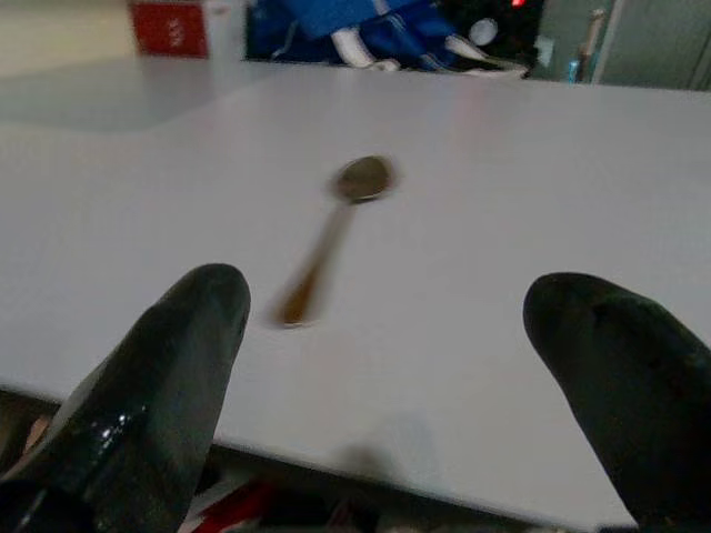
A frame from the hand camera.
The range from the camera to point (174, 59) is 854 millimetres.
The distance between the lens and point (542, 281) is 97 millimetres.
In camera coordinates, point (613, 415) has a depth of 77 millimetres.
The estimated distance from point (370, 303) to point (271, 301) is 44 millimetres.
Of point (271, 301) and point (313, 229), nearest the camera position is point (271, 301).
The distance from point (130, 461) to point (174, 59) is 953 millimetres.
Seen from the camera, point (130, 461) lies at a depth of 56 millimetres.
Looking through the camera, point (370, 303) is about 198 millimetres away.
